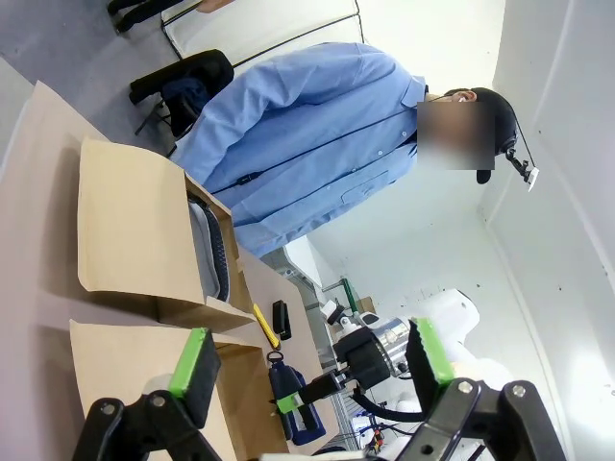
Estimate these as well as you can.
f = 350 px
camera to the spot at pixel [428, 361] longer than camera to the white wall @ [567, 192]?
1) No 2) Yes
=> 1)
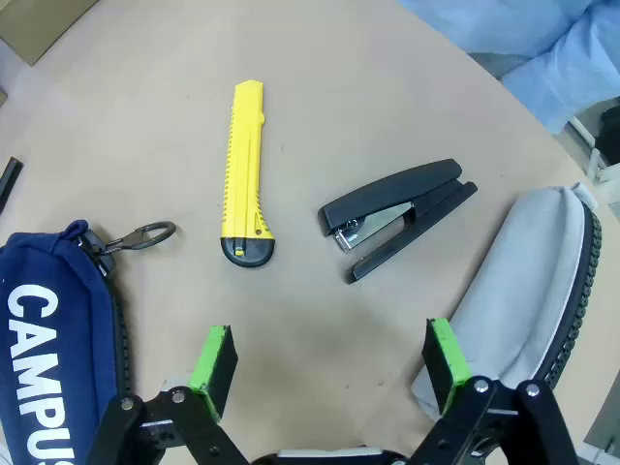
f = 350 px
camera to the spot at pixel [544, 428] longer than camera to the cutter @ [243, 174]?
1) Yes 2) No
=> 2)
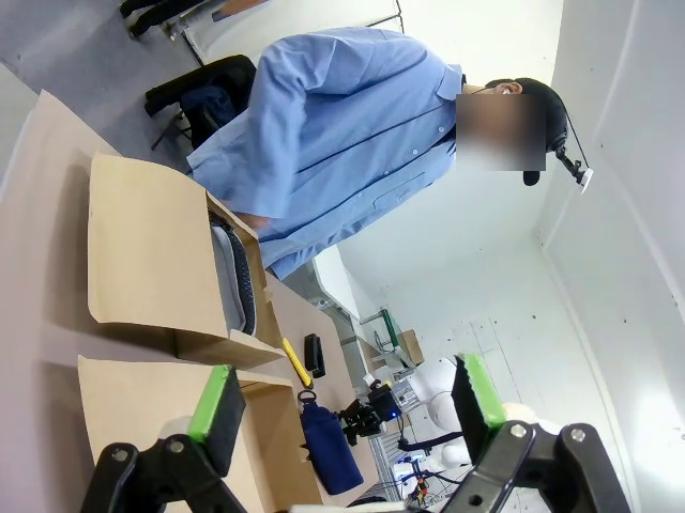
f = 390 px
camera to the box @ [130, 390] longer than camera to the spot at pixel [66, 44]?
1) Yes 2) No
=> 2)
